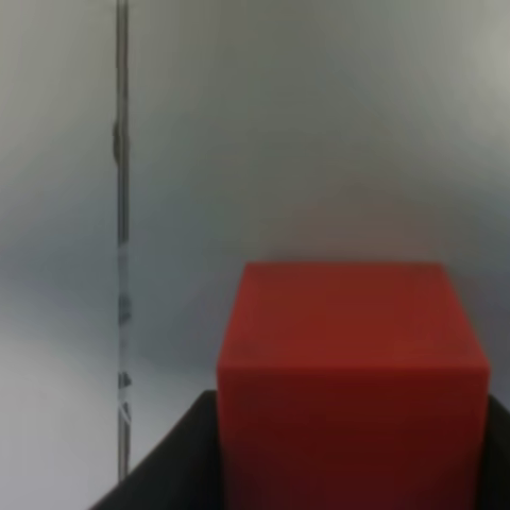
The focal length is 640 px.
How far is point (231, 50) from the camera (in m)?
0.113
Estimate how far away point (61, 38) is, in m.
0.114
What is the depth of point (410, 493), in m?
0.097
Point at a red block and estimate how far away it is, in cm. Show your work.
Position in the image: (353, 367)
Edges: (218, 386), (487, 386)
Size in the image = 487 − 218 = 269 px
Real size ≈ 3.8 cm
Distance = focal length × real size / size in the image = 640 × 3.8 / 269 = 9.0 cm
